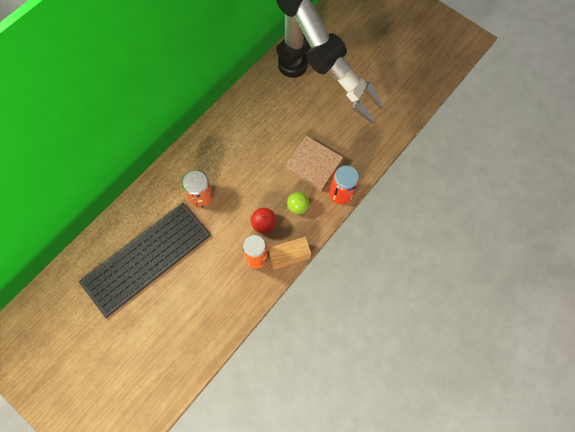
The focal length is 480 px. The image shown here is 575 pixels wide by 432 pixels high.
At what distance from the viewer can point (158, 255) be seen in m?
1.35

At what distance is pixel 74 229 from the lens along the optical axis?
158.8cm

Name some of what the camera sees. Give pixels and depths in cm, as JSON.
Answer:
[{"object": "box", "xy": [314, 163], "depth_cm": 143.5}, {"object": "jar", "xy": [255, 251], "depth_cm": 122.9}, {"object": "can", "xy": [197, 188], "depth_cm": 131.1}, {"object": "block", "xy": [289, 253], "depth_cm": 130.6}]

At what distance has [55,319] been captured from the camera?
1296 mm

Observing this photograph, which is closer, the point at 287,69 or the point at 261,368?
the point at 287,69

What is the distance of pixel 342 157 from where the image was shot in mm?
1445

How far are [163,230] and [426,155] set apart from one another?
140.1cm

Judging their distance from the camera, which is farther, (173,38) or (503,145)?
(503,145)

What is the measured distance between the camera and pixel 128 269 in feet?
4.37

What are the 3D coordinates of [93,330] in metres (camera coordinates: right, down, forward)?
(-0.521, 0.308, 1.289)

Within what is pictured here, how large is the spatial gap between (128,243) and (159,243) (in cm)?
8.7

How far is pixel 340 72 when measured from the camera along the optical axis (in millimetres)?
1315

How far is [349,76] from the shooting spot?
1330 mm

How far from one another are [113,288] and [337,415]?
42.10 inches

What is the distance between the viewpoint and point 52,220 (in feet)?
4.79

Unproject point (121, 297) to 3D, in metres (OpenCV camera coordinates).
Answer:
(-0.451, 0.221, 1.306)

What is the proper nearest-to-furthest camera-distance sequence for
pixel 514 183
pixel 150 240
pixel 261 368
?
1. pixel 150 240
2. pixel 261 368
3. pixel 514 183

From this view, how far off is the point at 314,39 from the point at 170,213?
630mm
